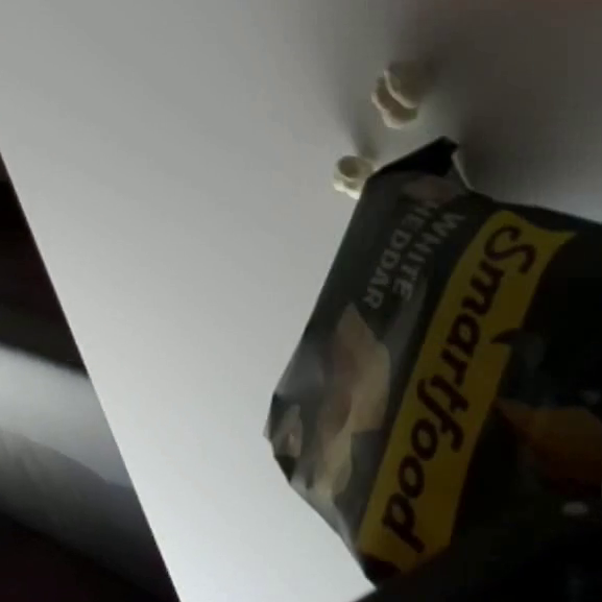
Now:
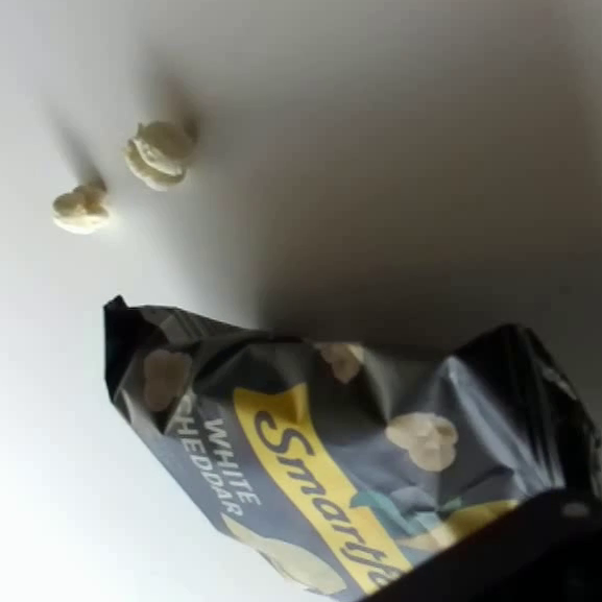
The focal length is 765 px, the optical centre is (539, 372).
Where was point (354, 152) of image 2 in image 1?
[588, 67]
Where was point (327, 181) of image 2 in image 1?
[559, 99]
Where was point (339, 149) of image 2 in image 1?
[574, 66]
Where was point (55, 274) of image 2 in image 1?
[287, 230]
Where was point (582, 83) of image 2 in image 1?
out of view
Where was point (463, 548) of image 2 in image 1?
on the gripper
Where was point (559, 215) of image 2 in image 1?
out of view
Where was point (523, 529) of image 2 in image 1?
on the gripper
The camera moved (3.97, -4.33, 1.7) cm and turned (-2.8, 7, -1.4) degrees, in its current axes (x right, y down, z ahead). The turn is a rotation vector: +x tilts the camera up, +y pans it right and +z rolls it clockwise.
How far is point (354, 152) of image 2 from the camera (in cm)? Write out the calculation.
Same point in image 1: (588, 67)
Lens distortion: small
Corrected for the turn = (588, 67) rotated by (2.8, -7, 1.4) degrees = (503, 23)
Parallax in x = 503 - 354 = 149 px
Pixels from centre = 503 - 539 = -36 px
Depth = (focal length * move right - pixels from centre * move ahead) / parallax = (765 * 3.97 - (-36) * 1.7) / 149 = (3037.05 - (-61.2)) / 149 = 3098.25 / 149 = 20.8 cm
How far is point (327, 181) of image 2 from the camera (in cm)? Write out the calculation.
Same point in image 1: (559, 99)
Lens distortion: small
Corrected for the turn = (559, 99) rotated by (2.8, -7, 1.4) degrees = (472, 54)
Parallax in x = 472 - 327 = 145 px
Pixels from centre = 472 - 539 = -67 px
Depth = (focal length * move right - pixels from centre * move ahead) / parallax = (765 * 3.97 - (-67) * 1.7) / 145 = (3037.05 - (-113.9)) / 145 = 3150.95 / 145 = 21.7 cm
